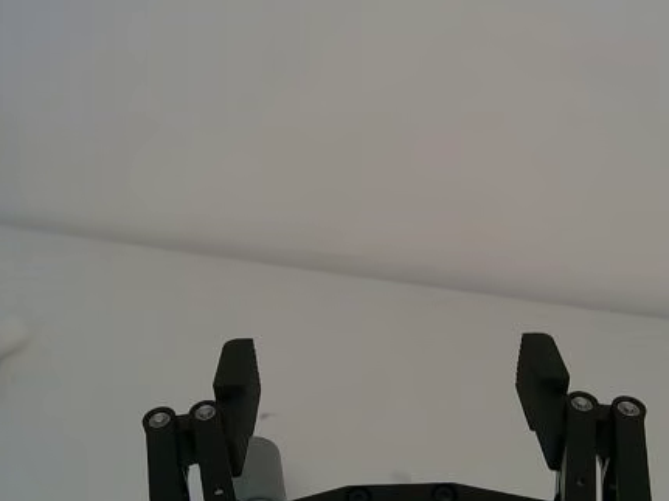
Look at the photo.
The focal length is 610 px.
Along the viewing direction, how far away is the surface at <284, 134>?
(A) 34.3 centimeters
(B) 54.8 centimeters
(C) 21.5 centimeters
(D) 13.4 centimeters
B
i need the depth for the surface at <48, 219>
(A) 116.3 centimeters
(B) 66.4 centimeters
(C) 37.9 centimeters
B
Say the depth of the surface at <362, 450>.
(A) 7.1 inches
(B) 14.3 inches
B
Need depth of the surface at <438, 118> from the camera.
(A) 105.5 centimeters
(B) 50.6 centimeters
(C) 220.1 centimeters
B
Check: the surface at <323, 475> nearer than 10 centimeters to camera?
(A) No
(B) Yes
A
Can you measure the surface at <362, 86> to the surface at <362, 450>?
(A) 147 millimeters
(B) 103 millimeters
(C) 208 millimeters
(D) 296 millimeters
D
